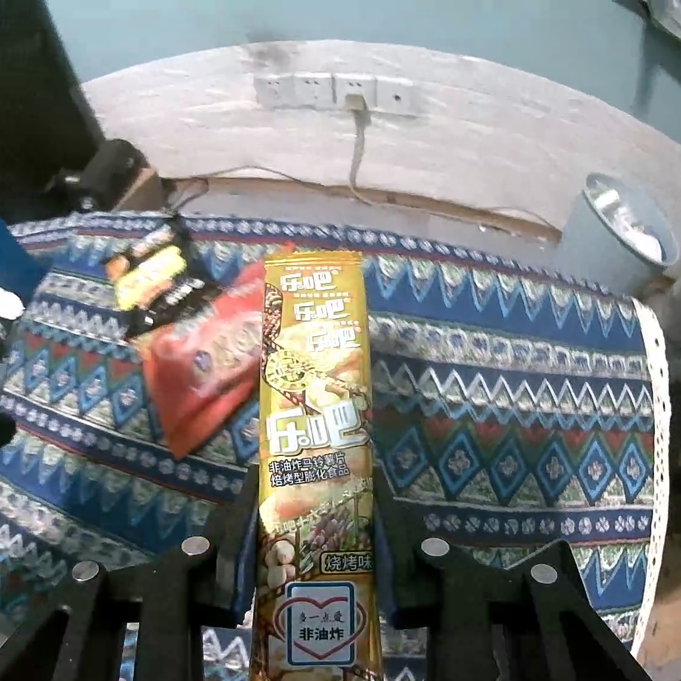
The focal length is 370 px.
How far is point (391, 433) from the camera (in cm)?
24.4
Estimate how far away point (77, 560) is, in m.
0.209
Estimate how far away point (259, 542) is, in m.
0.092
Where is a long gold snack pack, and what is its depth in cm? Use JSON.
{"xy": [315, 653], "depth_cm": 7.7}
